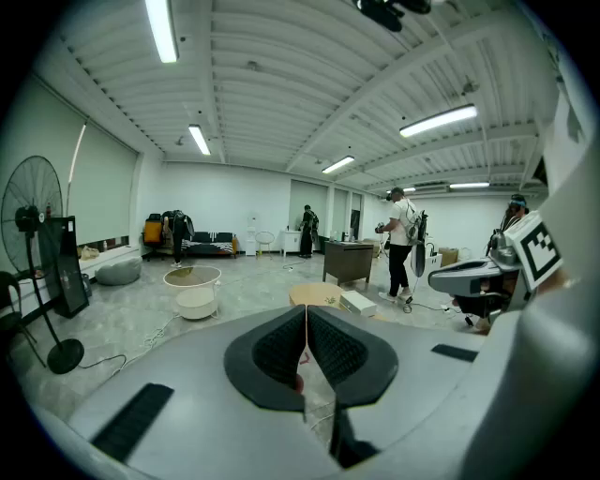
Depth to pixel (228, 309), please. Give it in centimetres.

141.0 cm

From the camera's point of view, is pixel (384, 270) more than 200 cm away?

yes

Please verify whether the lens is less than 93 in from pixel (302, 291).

yes

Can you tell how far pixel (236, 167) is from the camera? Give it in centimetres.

372.6 cm

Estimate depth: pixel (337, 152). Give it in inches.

123.4 in

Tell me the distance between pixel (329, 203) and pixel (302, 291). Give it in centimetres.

438.5 cm

